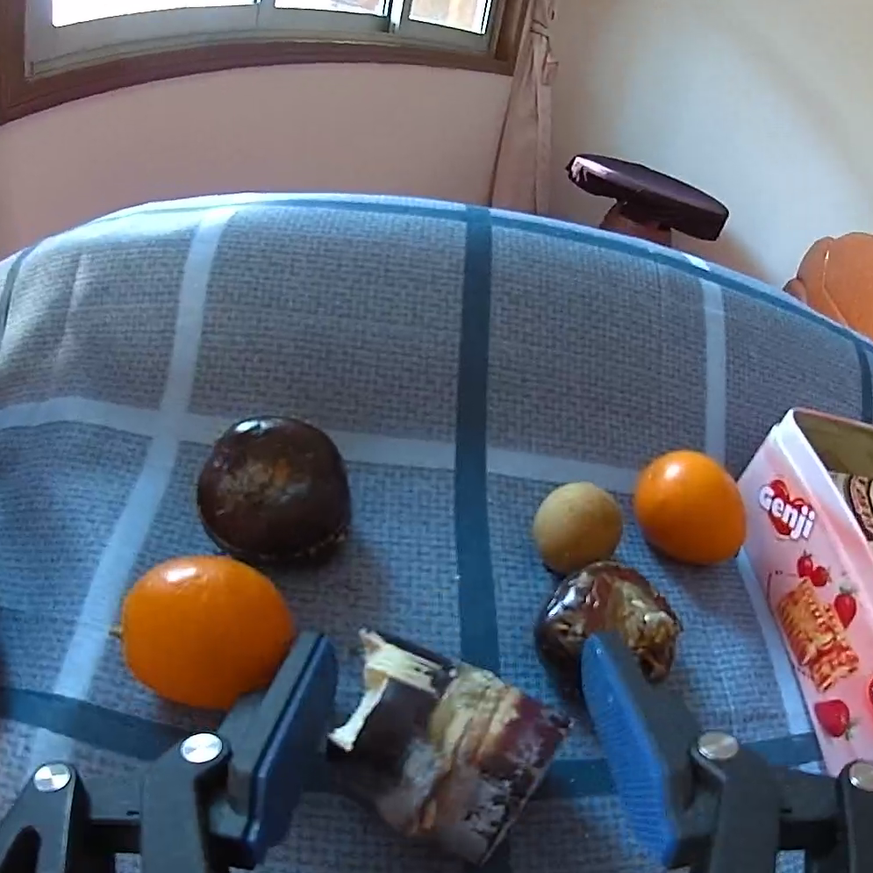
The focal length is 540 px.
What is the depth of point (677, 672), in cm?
14.5
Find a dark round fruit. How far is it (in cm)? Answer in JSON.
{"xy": [273, 483], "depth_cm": 13.6}
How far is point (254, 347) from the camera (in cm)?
17.2
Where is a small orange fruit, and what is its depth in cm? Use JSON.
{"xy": [204, 626], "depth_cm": 9.9}
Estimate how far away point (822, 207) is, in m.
1.606
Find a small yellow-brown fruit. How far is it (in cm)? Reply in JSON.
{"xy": [580, 518], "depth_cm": 15.1}
